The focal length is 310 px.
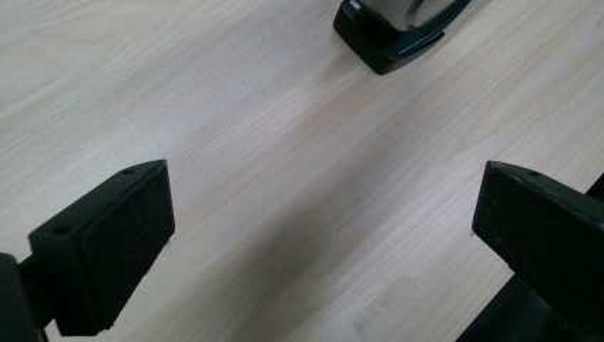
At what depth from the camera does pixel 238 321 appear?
0.469 ft

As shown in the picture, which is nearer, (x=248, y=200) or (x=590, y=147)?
(x=248, y=200)

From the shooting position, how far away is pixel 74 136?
0.151 m

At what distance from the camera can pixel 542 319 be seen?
0.171m

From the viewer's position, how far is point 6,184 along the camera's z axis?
143 millimetres

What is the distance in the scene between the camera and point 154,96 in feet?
0.526

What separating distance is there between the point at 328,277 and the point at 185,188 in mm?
83

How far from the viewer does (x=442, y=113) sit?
179 millimetres

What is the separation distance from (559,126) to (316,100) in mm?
150

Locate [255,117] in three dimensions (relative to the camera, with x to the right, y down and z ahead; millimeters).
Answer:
(-25, -29, 165)

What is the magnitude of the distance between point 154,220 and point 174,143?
8.4 centimetres

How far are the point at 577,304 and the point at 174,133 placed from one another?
0.161 meters

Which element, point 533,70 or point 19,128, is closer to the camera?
point 19,128

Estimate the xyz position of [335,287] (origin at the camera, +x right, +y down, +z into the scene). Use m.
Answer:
(0.016, 0.057, 0.152)

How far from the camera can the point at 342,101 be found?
17.2 centimetres

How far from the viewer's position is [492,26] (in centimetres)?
19.6

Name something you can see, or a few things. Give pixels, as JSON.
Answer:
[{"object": "stapler", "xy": [391, 32]}]
